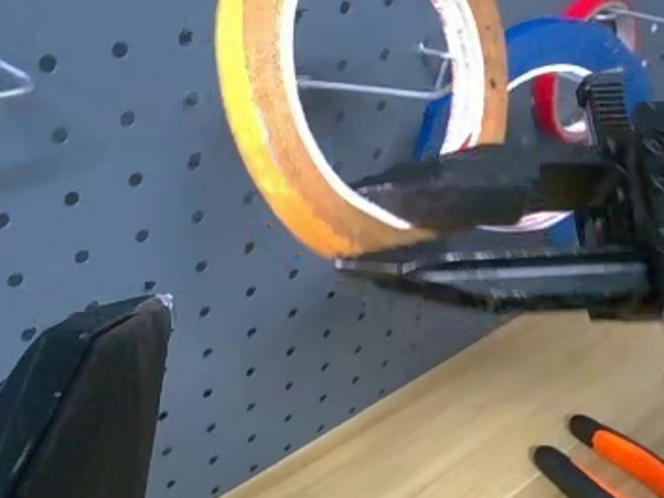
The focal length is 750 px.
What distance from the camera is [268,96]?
16.2 cm

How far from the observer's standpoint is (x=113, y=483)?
0.082m

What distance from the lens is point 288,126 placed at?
0.164 m

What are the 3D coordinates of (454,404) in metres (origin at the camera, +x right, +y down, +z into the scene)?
(0.074, 0.095, 0.448)

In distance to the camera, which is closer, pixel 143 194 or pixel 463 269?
pixel 463 269

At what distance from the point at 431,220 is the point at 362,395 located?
0.270 metres

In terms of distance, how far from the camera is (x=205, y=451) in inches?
14.72

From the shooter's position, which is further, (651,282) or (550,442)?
(550,442)

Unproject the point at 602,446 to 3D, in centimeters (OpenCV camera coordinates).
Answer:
(15.5, 11.3, 41.7)

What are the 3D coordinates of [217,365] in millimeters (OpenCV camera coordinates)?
(-54, 55, 355)

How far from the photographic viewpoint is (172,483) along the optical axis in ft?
1.209

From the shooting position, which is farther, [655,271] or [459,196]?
[459,196]

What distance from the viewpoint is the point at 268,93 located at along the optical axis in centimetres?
16.2

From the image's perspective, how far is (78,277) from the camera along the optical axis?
0.939 feet

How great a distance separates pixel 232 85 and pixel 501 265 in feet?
0.236

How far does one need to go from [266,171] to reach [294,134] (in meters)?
0.011

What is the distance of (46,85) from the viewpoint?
245 mm

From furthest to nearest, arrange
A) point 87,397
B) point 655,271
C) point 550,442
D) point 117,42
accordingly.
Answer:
point 550,442
point 117,42
point 655,271
point 87,397

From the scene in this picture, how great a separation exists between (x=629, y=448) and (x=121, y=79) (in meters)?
0.331

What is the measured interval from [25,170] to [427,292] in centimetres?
15.5

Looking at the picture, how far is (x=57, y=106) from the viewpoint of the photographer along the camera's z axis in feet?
0.822

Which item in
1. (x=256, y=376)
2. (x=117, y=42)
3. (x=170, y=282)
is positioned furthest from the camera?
(x=256, y=376)
